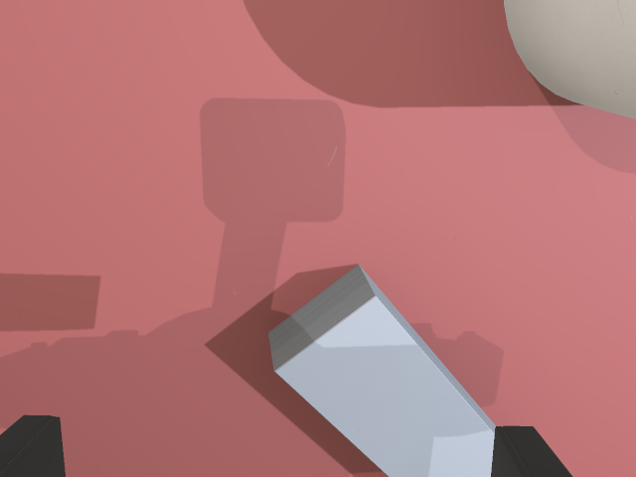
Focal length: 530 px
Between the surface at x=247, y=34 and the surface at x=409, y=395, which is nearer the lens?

surface at x=247, y=34

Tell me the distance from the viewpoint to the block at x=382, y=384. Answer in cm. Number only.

19.2

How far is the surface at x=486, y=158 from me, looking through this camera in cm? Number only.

18.9

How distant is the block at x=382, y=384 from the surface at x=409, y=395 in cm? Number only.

1.3

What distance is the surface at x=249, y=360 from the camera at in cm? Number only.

20.7

